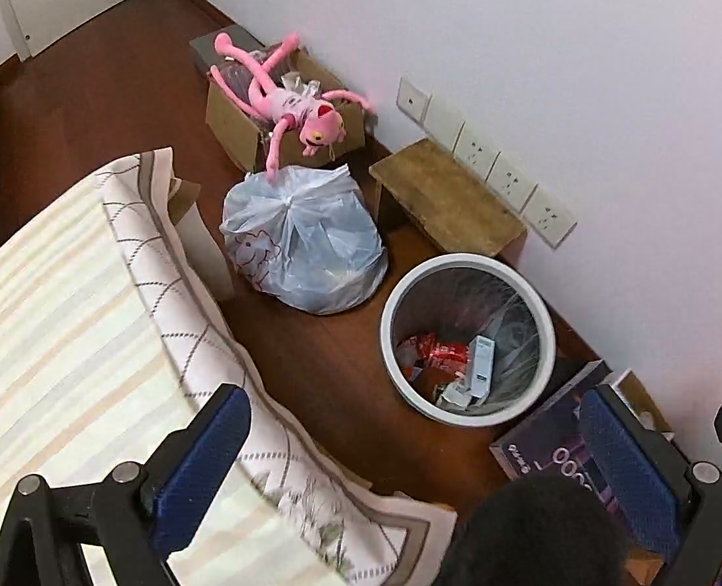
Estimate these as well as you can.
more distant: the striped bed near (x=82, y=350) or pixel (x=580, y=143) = pixel (x=580, y=143)
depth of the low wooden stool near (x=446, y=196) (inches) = 27.7
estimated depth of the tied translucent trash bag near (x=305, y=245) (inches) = 31.3
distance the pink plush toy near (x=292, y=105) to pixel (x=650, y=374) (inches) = 35.6
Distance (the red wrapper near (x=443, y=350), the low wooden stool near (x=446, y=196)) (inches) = 11.0
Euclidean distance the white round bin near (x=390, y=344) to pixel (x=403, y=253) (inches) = 15.7
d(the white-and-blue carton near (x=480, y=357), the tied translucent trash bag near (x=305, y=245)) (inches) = 15.6
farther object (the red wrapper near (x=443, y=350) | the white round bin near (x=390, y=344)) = red wrapper
